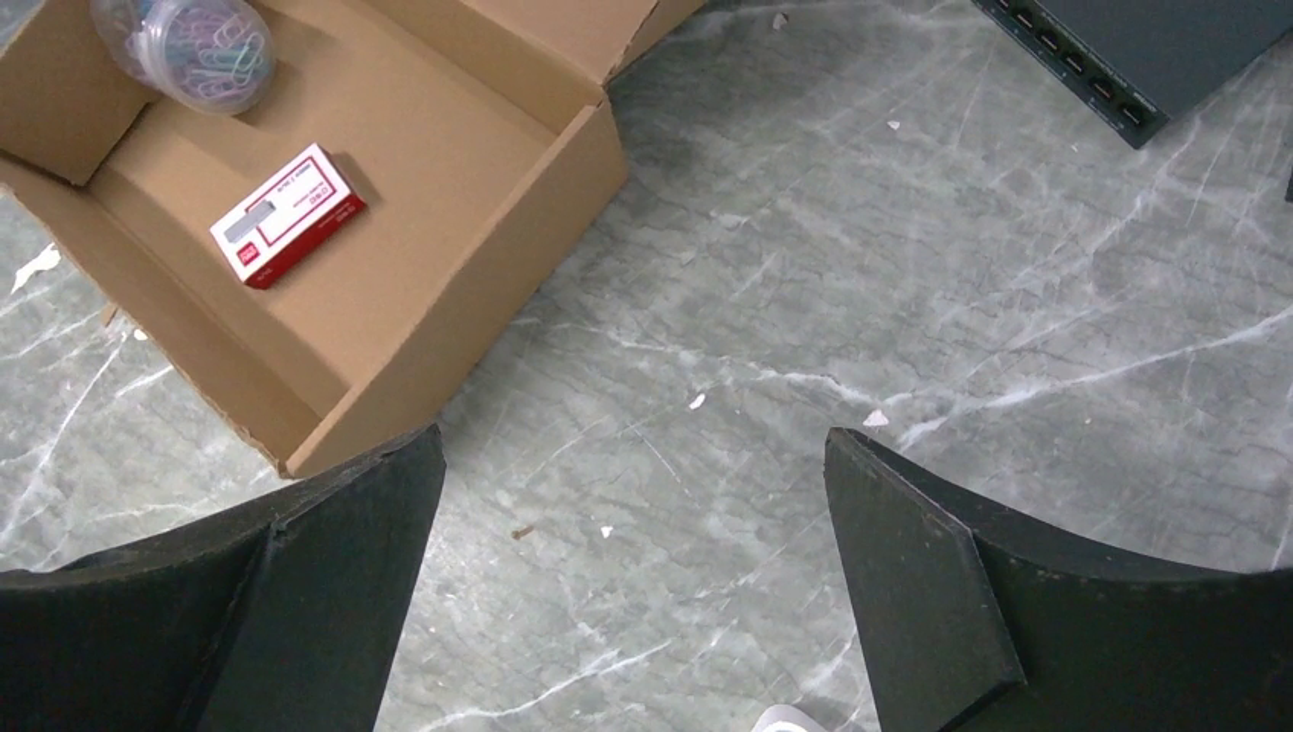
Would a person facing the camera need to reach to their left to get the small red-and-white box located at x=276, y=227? no
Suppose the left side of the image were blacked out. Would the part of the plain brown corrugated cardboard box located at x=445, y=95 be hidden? yes
